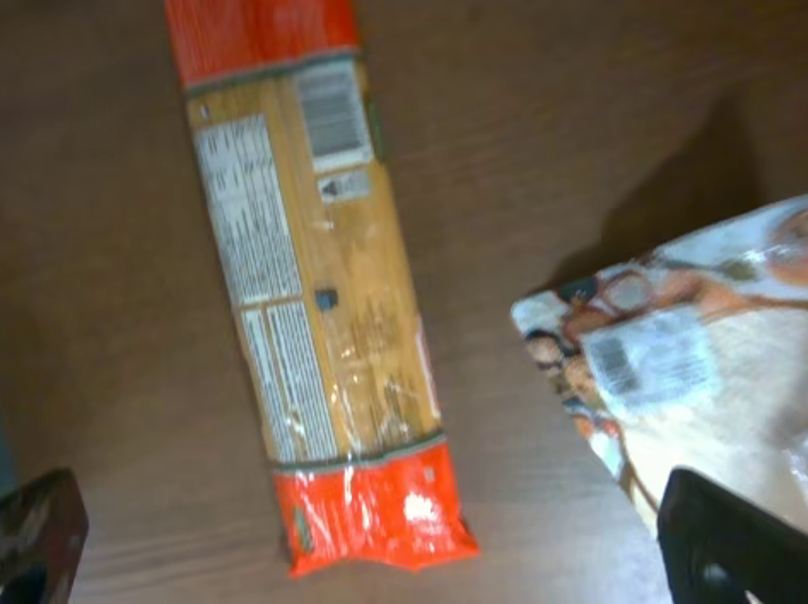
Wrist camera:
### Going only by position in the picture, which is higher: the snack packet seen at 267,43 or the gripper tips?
The snack packet seen at 267,43.

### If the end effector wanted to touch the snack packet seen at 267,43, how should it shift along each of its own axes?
49 millimeters left, then 71 millimeters up, then 192 millimeters forward.

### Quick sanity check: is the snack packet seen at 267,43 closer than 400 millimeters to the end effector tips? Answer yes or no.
Yes.

